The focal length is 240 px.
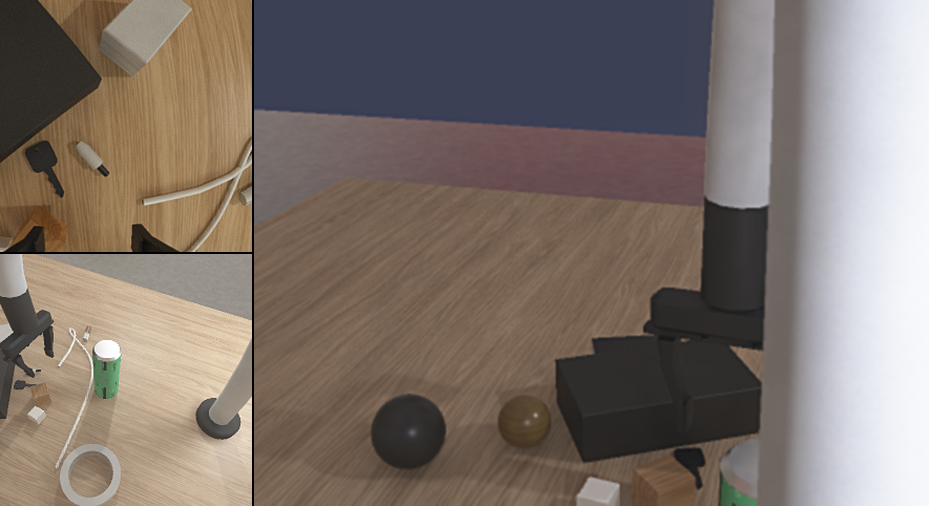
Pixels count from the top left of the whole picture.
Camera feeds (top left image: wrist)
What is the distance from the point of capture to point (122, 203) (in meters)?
0.194

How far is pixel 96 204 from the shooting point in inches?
7.49

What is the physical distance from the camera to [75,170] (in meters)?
0.186

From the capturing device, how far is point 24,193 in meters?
0.179

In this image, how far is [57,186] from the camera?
0.182m

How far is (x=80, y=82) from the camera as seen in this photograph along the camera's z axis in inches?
5.63

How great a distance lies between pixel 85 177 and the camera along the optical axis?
18.8cm

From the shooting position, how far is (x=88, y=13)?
18.5 centimetres

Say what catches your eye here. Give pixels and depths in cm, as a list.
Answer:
- plug (91, 158): 17.8 cm
- key (44, 162): 17.9 cm
- block (51, 232): 15.6 cm
